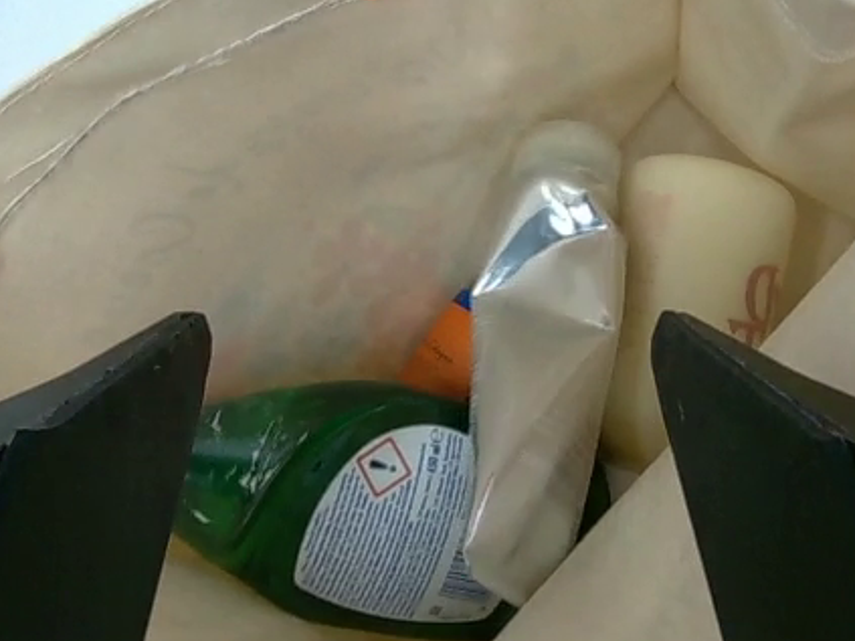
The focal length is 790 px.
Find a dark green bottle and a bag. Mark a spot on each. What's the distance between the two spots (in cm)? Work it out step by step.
Dark green bottle: pixel (328, 492), depth ≈ 27.5 cm
Bag: pixel (269, 156), depth ≈ 27.9 cm
Difference across the image ≈ 11.9 cm
Depth difference = 27.9 − 27.5 = 0.4 cm
Distance = √(difference across the image² + depth difference²) = √(11.9² + 0.4²) = 11.9 cm
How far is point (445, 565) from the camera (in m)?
0.284
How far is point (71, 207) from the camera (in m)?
0.239
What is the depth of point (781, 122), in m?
0.257
